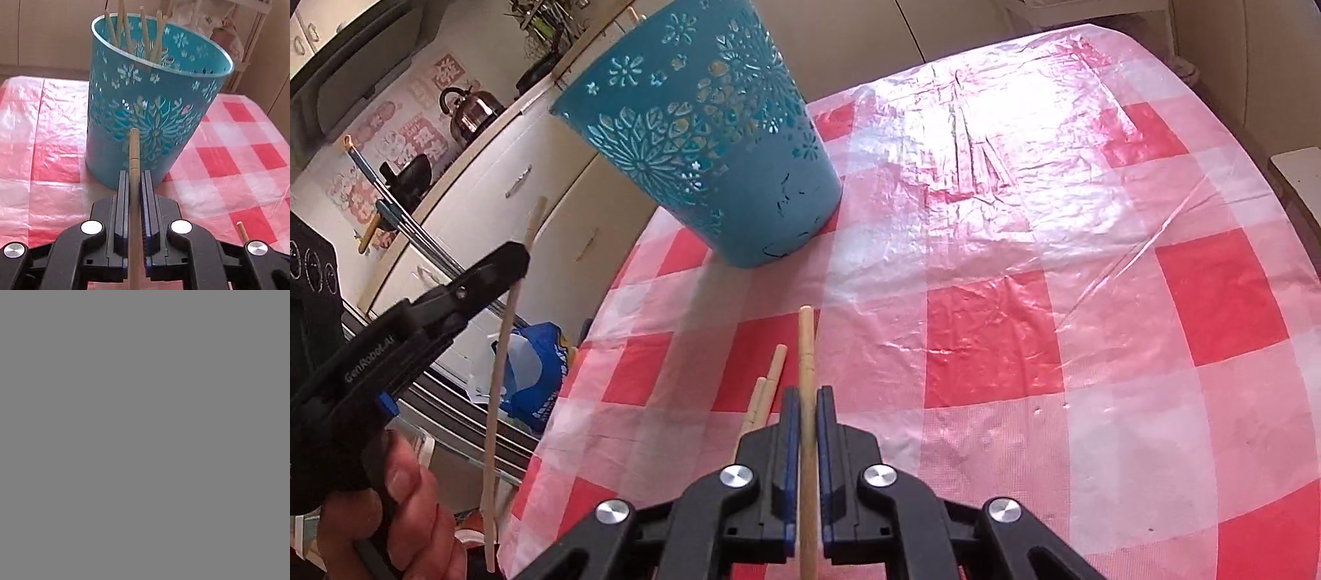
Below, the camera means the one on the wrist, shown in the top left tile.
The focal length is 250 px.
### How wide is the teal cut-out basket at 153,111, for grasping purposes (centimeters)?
10.6 cm

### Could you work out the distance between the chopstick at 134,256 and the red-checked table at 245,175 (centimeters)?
26.9 cm

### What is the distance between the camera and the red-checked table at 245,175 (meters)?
0.321 m

